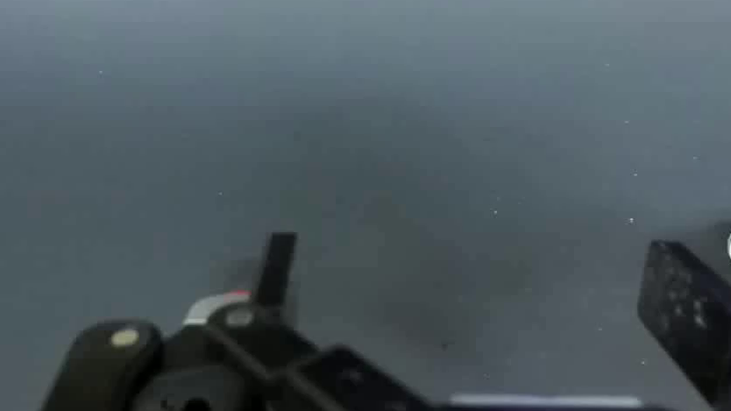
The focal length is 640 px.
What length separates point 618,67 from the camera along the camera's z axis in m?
0.545

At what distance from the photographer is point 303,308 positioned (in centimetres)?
64.3

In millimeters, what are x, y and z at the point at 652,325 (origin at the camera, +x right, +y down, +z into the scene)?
(70, 29, 159)

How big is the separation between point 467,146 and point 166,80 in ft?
0.912

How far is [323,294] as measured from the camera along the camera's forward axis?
25.02 inches

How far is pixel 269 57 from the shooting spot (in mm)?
561

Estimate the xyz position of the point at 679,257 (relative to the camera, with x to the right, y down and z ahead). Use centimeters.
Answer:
(7.0, 1.2, 14.6)

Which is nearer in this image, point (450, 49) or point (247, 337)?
point (247, 337)

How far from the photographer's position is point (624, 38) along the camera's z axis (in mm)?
537

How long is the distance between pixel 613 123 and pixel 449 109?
142 mm

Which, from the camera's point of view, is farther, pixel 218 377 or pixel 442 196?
pixel 442 196

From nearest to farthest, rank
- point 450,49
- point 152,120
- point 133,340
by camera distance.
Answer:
point 133,340
point 450,49
point 152,120

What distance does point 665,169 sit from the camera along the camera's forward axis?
0.572 metres

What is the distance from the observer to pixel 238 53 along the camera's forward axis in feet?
1.841

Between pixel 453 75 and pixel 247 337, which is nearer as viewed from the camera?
pixel 247 337

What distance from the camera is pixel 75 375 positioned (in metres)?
0.098

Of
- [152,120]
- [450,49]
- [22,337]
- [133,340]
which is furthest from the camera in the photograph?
[22,337]

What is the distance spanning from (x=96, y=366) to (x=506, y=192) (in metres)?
0.518

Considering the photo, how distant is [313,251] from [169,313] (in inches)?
6.55

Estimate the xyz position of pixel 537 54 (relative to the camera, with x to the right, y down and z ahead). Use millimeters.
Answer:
(146, -128, 546)

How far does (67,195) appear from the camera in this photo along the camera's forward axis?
2.027 ft

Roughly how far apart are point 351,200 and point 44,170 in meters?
0.297

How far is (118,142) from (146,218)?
78mm
